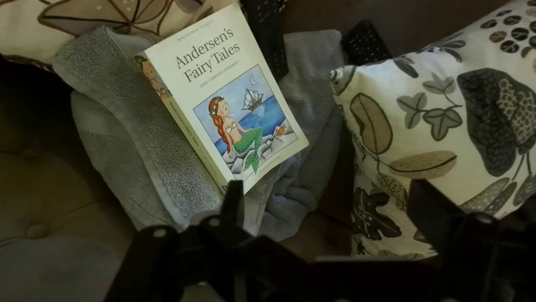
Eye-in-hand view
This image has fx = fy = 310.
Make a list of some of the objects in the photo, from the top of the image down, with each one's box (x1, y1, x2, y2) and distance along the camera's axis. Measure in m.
- leaf patterned pillow: [330, 0, 536, 259]; 0.353 m
- black dotted fabric: [242, 0, 288, 81]; 0.397 m
- leaf patterned pillow: [0, 0, 239, 70]; 0.265 m
- black dotted fabric: [341, 20, 392, 66]; 0.502 m
- gray towel: [53, 27, 343, 240]; 0.359 m

